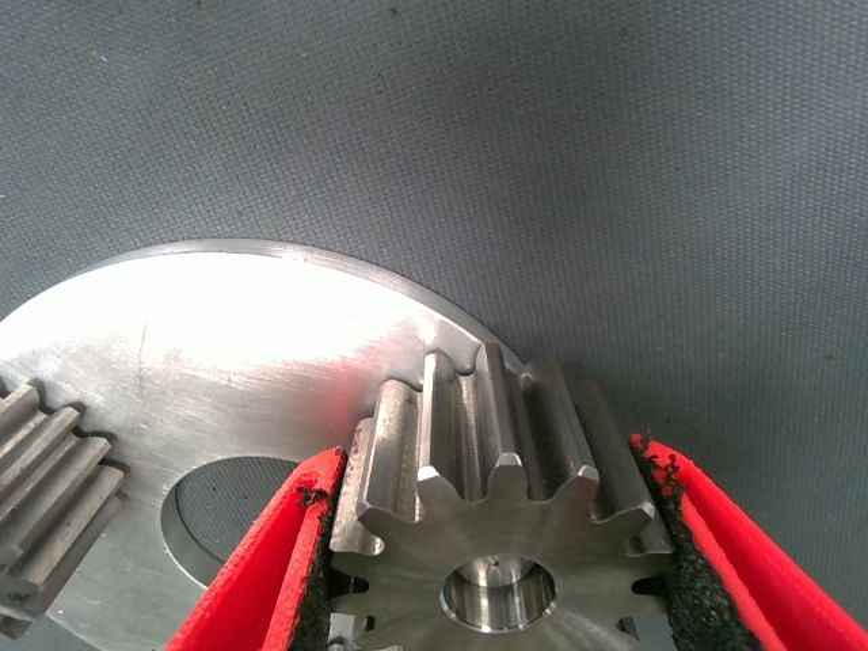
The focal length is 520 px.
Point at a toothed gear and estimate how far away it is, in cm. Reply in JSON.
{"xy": [498, 525], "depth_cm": 6.8}
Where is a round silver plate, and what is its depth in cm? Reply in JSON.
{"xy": [219, 349], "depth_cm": 8.8}
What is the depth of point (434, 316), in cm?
8.6
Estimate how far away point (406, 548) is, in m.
0.07
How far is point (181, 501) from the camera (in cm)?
11.0
